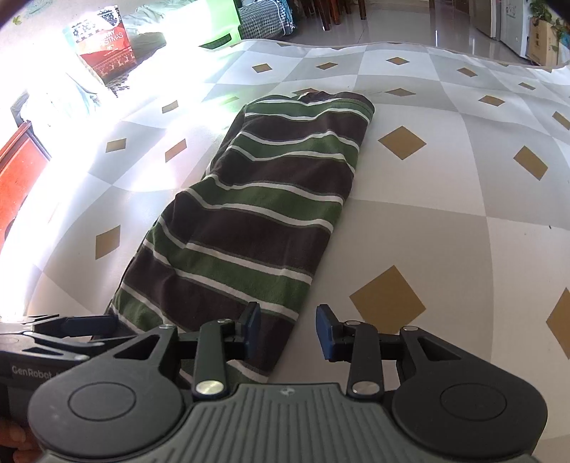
Comparing point (147, 152) with point (314, 21), the object at greater depth is point (314, 21).
From the viewpoint of this photo, point (275, 327) is 7.0 inches away.
Measured from the camera, point (335, 76) sits behind point (352, 193) by 8.7 inches.
